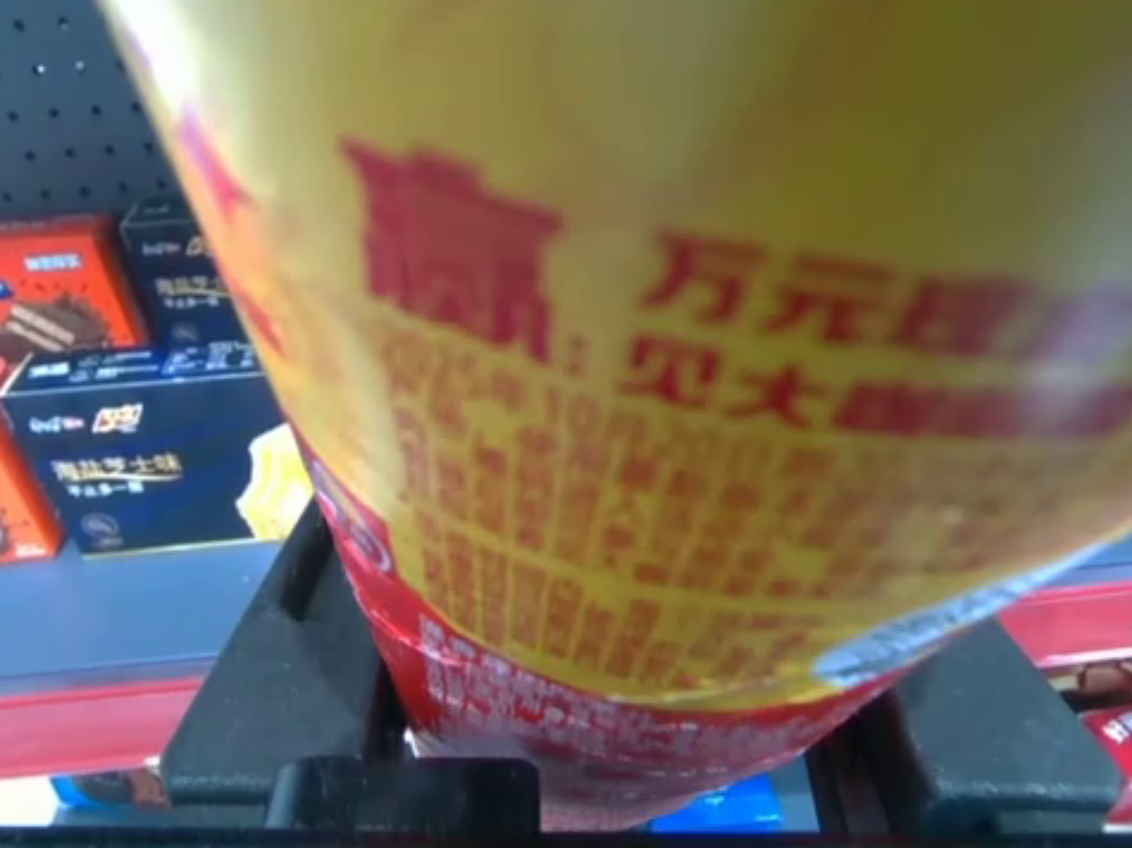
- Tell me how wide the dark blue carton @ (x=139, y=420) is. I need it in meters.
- 0.100 meters wide.
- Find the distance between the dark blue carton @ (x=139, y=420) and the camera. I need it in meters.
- Roughly 0.346 meters from the viewpoint.
